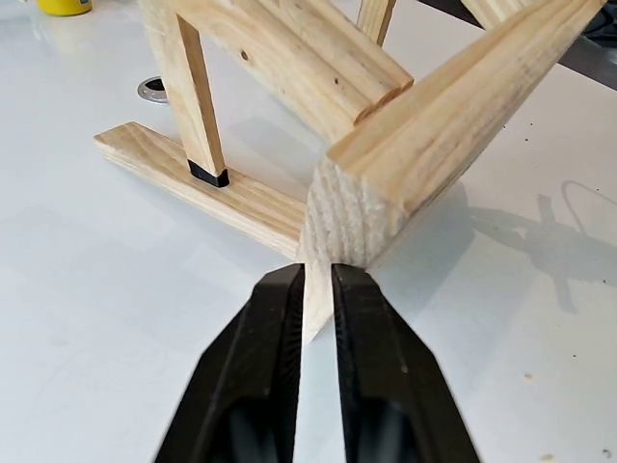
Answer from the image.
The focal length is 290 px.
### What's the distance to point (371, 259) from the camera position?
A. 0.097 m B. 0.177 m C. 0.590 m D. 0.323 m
A. 0.097 m

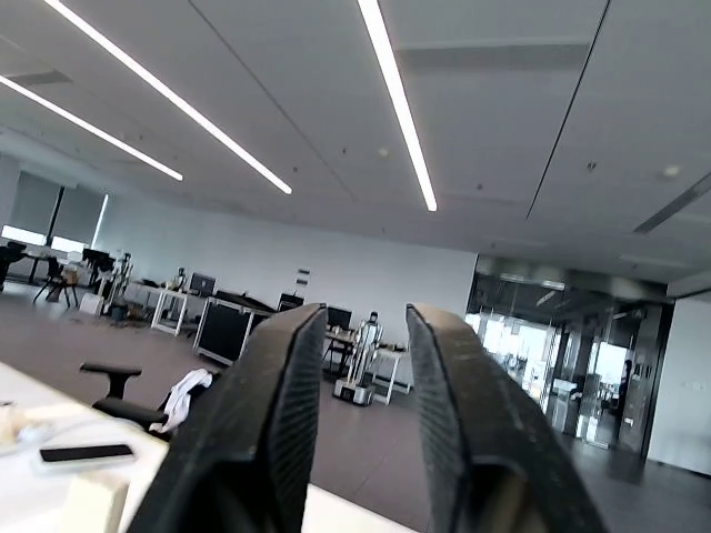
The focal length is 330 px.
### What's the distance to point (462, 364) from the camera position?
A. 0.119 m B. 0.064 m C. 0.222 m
B. 0.064 m

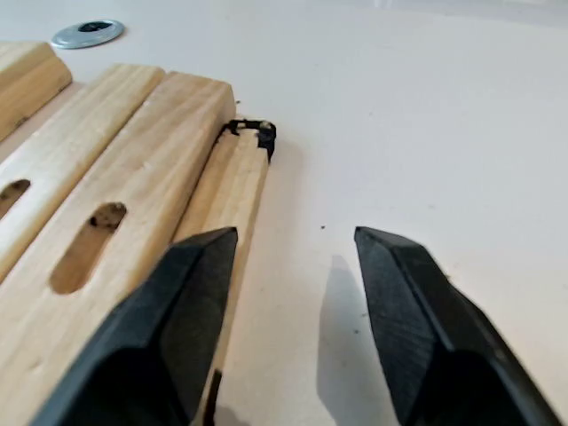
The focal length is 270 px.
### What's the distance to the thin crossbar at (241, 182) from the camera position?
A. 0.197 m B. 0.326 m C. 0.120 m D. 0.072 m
C. 0.120 m

